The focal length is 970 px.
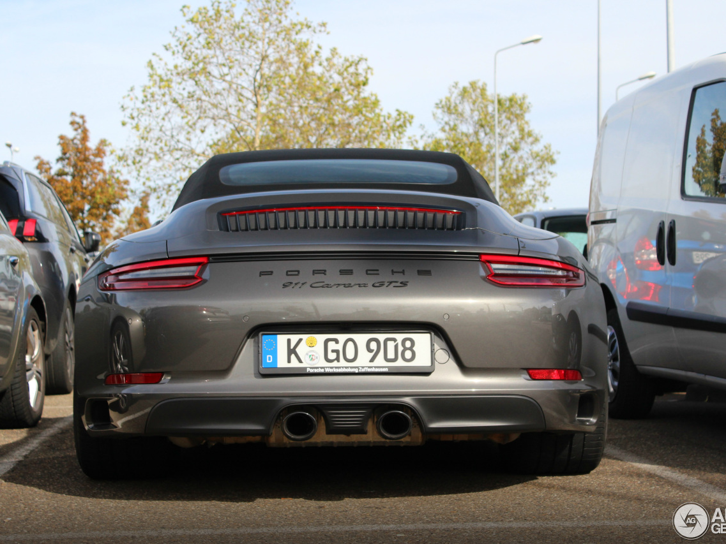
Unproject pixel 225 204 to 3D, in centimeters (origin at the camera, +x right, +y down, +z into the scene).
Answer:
(-54, -26, 378)

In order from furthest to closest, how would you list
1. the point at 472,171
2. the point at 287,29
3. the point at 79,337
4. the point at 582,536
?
the point at 287,29 > the point at 472,171 > the point at 79,337 > the point at 582,536

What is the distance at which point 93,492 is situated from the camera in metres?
3.96

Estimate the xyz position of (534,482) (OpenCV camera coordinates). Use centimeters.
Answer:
(73, 90, 412)

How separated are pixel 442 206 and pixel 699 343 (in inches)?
83.7

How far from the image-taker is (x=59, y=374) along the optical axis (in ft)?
25.8

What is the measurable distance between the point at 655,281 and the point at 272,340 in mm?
3009

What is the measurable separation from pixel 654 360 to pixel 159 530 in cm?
349

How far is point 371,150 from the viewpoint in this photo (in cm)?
495

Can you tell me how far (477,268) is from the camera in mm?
3535

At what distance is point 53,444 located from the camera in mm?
5238

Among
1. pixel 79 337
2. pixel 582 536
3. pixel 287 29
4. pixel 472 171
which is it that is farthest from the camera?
pixel 287 29

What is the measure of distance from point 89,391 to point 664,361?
3434mm

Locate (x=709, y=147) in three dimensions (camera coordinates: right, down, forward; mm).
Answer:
(1884, -680, 5275)

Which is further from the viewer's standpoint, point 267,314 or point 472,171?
point 472,171

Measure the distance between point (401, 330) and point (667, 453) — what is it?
2.17 metres

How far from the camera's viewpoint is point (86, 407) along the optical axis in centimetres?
372

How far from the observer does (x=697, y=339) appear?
5130 millimetres

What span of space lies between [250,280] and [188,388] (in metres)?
0.45

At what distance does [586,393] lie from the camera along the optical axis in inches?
144

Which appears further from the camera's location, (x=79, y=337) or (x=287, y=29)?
(x=287, y=29)

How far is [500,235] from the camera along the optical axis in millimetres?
3671

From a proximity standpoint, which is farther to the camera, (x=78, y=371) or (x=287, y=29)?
(x=287, y=29)
